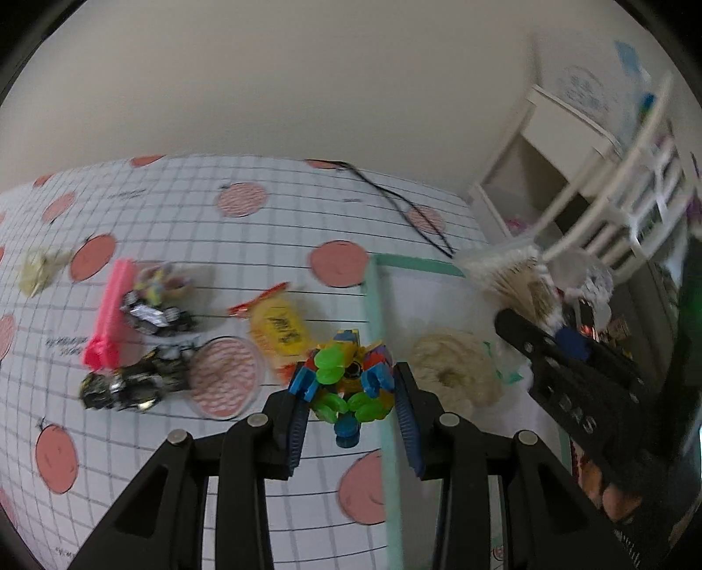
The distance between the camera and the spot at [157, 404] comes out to 16 cm.
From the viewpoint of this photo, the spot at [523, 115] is 34 cm away.
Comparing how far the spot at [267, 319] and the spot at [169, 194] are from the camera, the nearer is the spot at [267, 319].
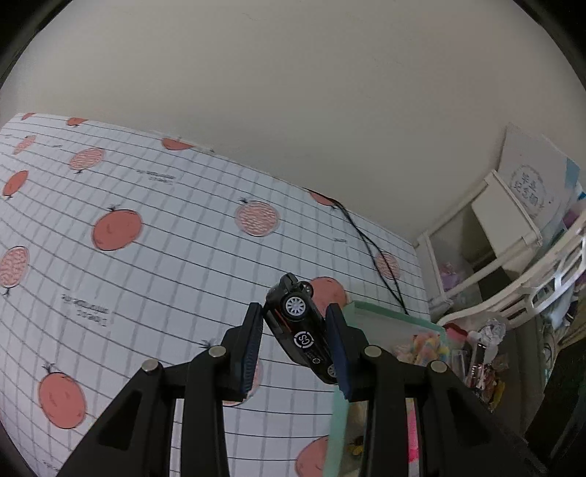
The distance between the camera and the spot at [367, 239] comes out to 41 cm.
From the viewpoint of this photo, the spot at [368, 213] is 52 cm away.
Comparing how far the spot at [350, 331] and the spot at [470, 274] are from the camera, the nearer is the spot at [350, 331].
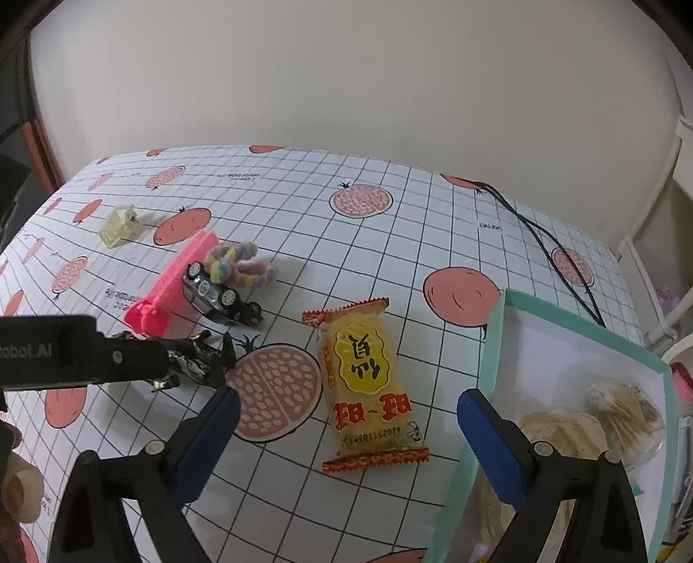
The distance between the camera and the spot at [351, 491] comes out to 12 cm.
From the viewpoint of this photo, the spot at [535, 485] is 4 cm away.
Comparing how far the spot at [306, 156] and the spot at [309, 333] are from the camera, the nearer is the spot at [309, 333].
